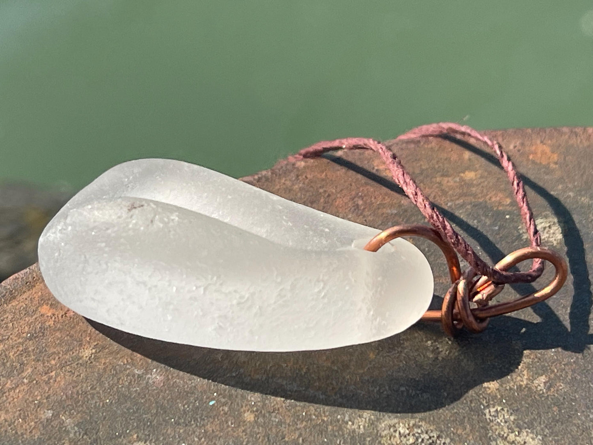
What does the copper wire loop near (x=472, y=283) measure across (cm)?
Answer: 0.6 cm
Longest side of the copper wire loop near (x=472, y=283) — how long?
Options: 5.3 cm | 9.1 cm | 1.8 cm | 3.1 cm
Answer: 1.8 cm
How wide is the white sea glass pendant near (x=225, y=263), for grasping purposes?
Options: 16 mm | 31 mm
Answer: 16 mm
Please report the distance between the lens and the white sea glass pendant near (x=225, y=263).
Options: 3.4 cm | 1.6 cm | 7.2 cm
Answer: 7.2 cm
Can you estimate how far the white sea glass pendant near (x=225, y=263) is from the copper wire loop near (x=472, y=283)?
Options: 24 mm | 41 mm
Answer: 24 mm
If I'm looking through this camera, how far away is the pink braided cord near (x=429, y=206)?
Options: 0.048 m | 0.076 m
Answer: 0.076 m
